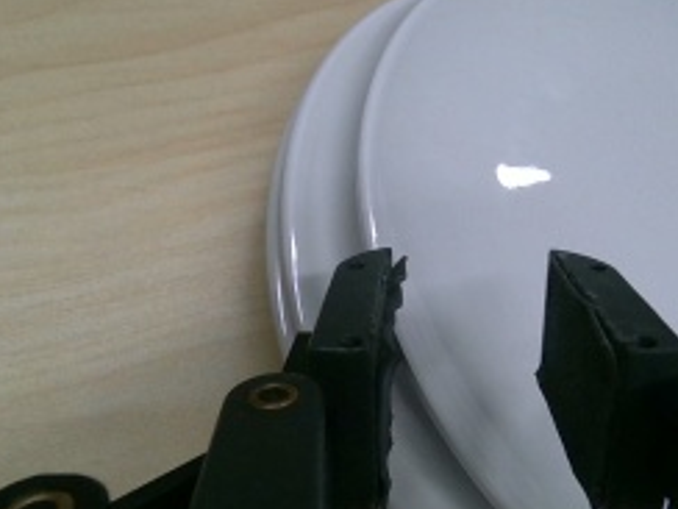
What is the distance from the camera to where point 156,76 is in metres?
0.161

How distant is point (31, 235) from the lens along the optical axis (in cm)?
13.3

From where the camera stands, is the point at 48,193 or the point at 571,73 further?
the point at 571,73

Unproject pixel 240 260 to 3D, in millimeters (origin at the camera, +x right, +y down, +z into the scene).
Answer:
(-22, 1, 142)

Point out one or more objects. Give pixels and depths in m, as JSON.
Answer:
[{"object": "bottom plate", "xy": [312, 218], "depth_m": 0.118}]

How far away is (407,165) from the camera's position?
14.2cm

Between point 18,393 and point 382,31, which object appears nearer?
point 18,393

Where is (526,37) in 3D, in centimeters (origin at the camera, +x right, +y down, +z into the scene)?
(5.7, -6.5, 17.7)

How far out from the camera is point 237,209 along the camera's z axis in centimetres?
14.8

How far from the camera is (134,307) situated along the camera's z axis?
0.428ft

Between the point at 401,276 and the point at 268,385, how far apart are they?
0.039m

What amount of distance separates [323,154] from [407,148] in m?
0.024

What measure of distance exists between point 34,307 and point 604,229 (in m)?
0.139

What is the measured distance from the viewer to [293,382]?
0.073m

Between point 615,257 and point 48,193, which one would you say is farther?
point 615,257

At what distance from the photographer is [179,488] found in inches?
2.78

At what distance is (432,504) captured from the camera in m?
0.087

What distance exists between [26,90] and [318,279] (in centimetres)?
8.9
